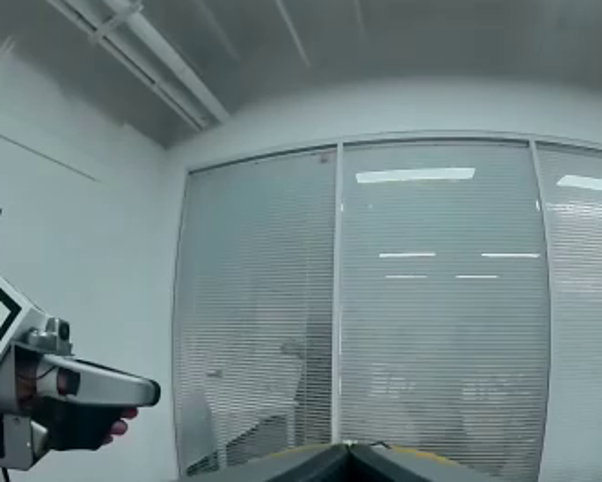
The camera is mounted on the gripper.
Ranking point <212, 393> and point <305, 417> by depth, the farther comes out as point <212, 393>.
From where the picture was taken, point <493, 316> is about 1.10 meters away.
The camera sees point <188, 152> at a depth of 2.12 meters.
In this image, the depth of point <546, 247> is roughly 1.10 meters.
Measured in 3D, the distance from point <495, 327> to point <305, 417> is 1.10 meters.
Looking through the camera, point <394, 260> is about 1.36 meters away.
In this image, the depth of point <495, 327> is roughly 1.08 meters.
